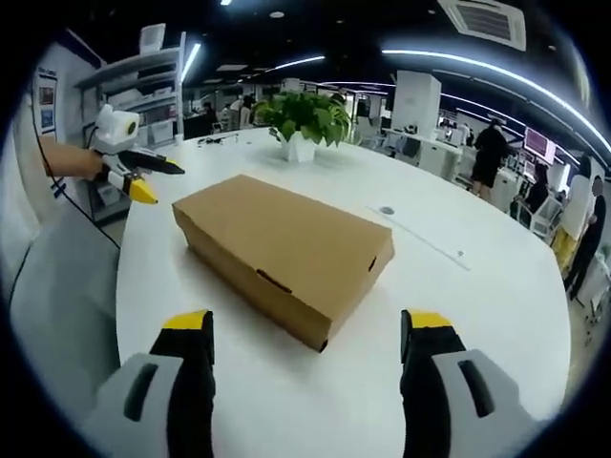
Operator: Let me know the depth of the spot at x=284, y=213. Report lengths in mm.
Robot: I'd estimate 261 millimetres.
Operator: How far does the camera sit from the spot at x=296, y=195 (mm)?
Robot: I'd say 305 millimetres.
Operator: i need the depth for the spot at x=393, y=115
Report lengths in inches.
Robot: Maybe 179.4 inches.
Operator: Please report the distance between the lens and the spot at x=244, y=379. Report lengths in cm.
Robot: The depth is 15.7 centimetres.
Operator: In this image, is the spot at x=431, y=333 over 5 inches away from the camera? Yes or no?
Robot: No
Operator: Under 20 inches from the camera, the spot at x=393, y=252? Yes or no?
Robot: Yes
